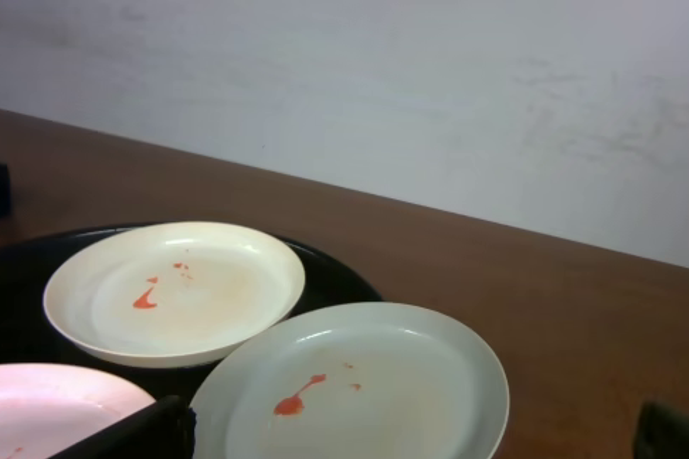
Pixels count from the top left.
How far forward must the end effector still travel before its fingertips draw even with the plate at (165, 295), in mm? Number only. 255
Must the jaws be moved left so they line up with the black tray at (10, 335)? yes
Can you tell how far the black tray at (10, 335) is from the camera, in mm? Number only. 318
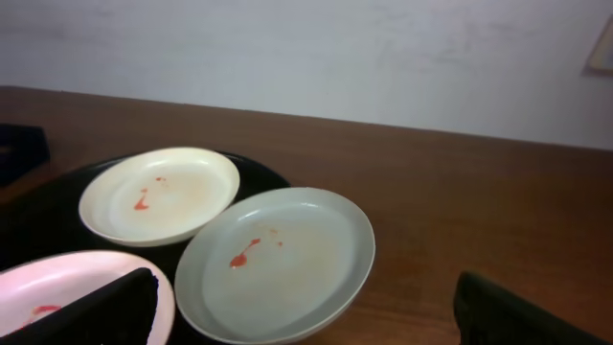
How far forward must the end effector still travel before its fingertips draw even with the plate at (275, 264), in mm? Number only. 166
Must the jaws be moved left so they line up with the plate at (275, 264)? yes
Can you tell how far the black tray at (43, 230) is from the camera, in mm? Number only. 353
